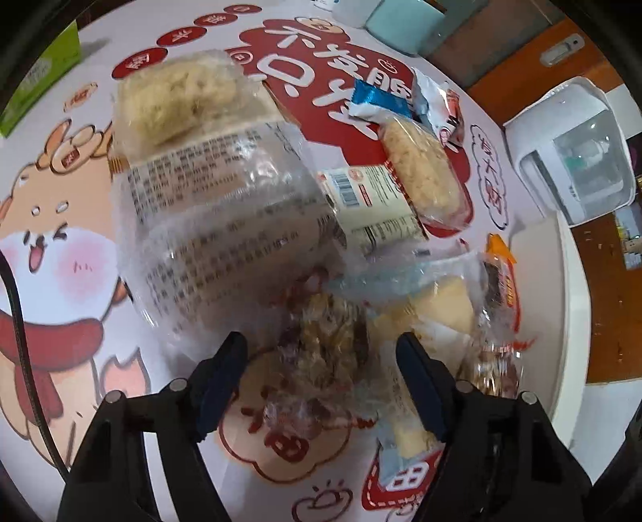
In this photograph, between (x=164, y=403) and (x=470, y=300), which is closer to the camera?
(x=164, y=403)

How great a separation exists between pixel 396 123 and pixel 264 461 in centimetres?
26.1

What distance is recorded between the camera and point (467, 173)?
0.808ft

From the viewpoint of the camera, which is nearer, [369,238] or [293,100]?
[369,238]

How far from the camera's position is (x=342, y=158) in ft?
0.566

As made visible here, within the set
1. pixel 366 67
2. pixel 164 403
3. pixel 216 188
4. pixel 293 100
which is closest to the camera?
pixel 164 403

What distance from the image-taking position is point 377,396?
12.1cm

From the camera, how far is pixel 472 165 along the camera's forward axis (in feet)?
0.851

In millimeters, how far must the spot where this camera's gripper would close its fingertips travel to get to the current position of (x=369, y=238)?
65

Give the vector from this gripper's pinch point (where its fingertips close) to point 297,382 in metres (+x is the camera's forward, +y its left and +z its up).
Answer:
(-0.020, 0.010, -0.018)

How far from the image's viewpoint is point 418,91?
0.605ft

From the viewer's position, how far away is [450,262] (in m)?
0.164

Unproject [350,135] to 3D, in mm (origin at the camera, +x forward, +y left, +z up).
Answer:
(182, -26, 113)

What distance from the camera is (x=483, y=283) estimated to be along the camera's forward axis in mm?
163

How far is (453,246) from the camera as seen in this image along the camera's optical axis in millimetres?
201

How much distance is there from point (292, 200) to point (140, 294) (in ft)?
0.239

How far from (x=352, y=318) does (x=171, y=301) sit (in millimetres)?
75

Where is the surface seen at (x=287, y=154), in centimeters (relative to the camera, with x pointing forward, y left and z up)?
(11.1, 1.5, 5.8)

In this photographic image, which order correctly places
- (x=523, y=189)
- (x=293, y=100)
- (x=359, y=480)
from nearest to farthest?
(x=359, y=480) < (x=293, y=100) < (x=523, y=189)

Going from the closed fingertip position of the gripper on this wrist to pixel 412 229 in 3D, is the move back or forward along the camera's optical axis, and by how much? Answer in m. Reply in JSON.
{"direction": "forward", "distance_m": 0.030}

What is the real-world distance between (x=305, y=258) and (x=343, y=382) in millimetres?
60

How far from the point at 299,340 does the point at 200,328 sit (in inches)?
1.75

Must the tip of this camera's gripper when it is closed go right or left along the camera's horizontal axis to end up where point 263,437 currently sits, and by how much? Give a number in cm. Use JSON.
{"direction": "left", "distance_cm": 3.1}

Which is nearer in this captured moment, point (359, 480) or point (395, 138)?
point (359, 480)

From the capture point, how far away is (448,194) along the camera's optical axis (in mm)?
169

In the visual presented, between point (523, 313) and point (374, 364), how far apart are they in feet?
0.624

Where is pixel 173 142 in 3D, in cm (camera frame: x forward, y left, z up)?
(10.9, 8.3, 7.4)
